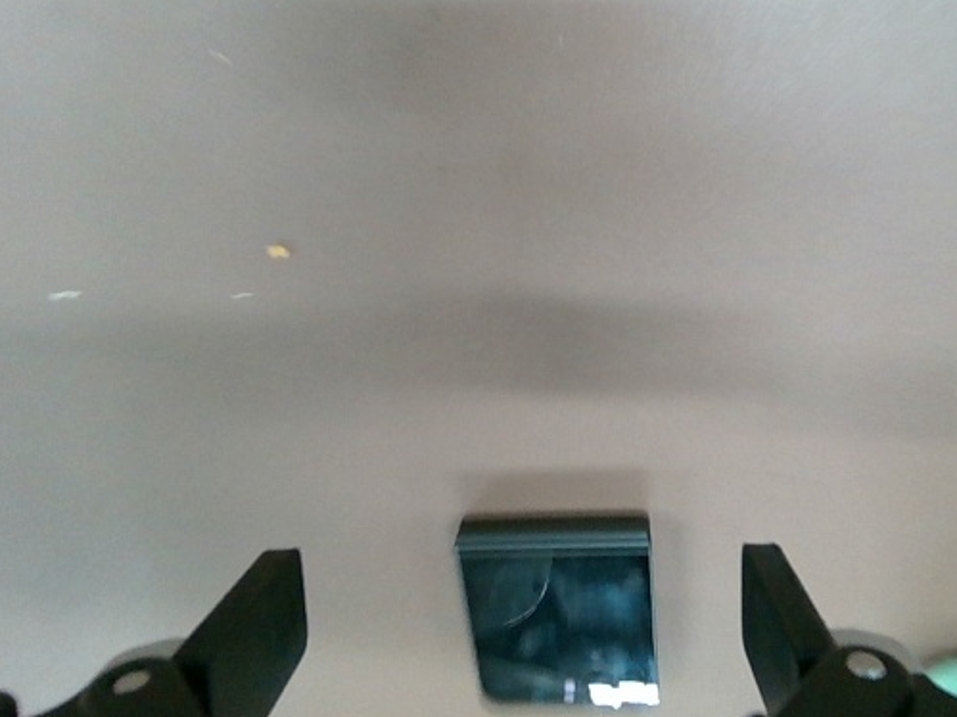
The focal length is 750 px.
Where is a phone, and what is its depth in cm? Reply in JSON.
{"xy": [557, 612], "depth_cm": 28.6}
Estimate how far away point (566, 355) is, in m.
0.26
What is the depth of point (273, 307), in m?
0.26
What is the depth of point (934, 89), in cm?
21.9
